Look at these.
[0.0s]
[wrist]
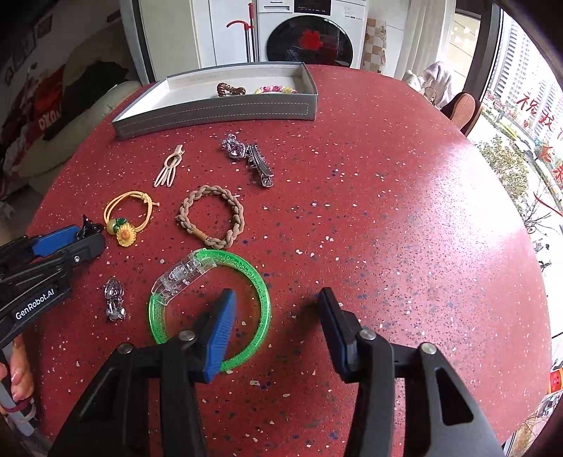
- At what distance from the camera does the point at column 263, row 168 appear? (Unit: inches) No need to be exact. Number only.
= 7
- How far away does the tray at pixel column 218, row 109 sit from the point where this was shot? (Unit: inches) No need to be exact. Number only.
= 9
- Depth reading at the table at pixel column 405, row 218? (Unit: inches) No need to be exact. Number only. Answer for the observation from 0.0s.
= 6
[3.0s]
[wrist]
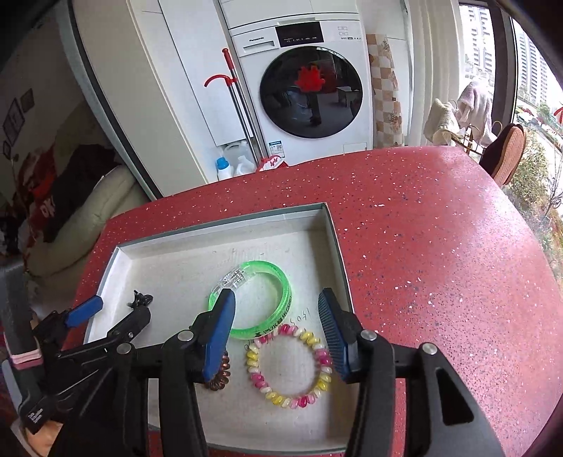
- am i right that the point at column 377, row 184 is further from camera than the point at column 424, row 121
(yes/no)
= no
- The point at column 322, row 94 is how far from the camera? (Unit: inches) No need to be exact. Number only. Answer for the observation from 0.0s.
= 12
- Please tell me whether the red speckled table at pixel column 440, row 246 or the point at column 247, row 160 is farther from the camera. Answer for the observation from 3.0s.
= point at column 247, row 160
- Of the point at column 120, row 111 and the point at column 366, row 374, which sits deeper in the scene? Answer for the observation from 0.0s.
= point at column 120, row 111
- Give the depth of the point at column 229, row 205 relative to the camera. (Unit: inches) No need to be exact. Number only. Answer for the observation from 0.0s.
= 7
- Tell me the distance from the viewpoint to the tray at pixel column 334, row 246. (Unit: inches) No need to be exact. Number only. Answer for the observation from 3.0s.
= 7
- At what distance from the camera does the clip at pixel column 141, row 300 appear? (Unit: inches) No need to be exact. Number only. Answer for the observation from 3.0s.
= 8
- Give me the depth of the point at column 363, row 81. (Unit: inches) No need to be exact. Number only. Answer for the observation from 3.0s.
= 31
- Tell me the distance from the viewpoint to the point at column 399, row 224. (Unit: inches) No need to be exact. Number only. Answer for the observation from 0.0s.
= 6
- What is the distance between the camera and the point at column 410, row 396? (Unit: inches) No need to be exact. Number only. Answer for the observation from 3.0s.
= 2
